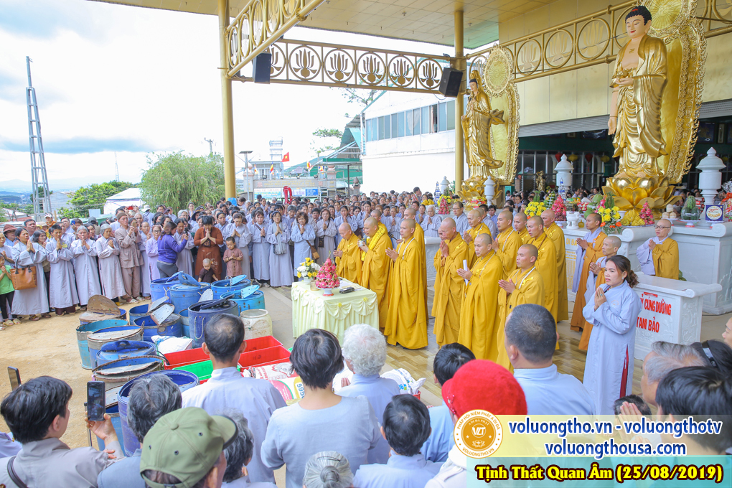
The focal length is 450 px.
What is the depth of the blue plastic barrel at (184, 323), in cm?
572.3
